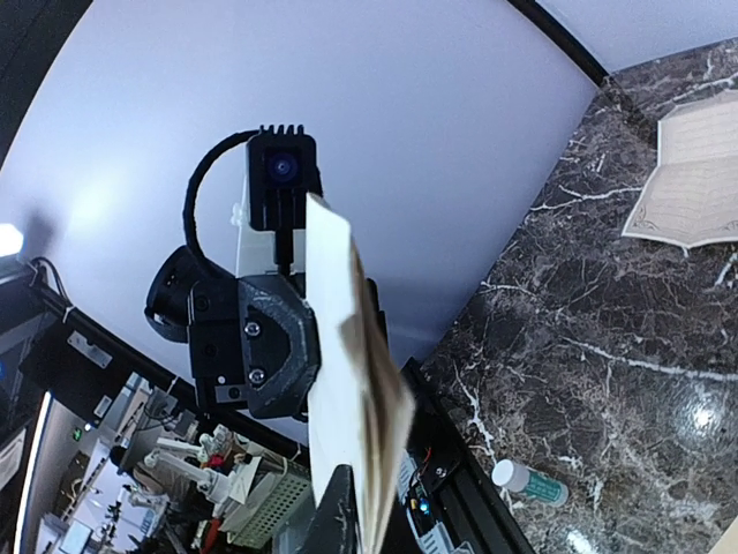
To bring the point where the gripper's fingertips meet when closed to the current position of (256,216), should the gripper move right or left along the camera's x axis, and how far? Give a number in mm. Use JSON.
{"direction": "left", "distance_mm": 52}

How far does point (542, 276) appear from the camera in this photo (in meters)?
0.528

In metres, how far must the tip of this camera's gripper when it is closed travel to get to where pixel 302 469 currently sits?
0.753

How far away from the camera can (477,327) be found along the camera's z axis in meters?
0.607

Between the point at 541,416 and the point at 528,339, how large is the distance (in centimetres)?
12.1

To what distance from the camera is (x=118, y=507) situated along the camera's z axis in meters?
2.682

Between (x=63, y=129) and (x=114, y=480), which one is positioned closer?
(x=63, y=129)

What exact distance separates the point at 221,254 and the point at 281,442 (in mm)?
389

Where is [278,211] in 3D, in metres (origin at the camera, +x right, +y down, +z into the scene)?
(-0.041, -0.033, 0.196)

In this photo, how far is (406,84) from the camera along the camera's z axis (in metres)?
0.639

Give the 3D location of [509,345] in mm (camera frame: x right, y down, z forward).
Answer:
(206, 93, 510)

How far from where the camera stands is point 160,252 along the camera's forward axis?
2.097 feet

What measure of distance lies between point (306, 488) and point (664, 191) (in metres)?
0.822

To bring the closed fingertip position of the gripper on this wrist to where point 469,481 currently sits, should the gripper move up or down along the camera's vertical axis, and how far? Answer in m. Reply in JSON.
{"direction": "down", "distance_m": 0.190}

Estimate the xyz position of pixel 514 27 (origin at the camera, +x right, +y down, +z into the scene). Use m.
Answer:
(0.314, -0.502, 0.642)

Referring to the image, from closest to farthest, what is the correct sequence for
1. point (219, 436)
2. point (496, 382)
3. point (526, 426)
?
1. point (526, 426)
2. point (496, 382)
3. point (219, 436)

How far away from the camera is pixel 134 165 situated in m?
0.604

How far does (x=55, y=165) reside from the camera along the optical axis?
0.577 meters

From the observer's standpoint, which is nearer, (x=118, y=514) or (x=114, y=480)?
(x=118, y=514)

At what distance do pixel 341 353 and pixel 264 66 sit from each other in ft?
2.145

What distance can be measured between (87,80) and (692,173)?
0.954 m

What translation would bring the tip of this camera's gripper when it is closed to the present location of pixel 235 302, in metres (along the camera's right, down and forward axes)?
(-0.060, -0.040, 0.092)

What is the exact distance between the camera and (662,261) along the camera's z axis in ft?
1.108

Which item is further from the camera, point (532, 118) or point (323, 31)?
point (532, 118)

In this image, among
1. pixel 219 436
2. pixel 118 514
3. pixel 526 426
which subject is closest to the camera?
pixel 526 426

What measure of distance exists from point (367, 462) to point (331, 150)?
2.029 ft

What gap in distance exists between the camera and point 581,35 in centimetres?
60.8
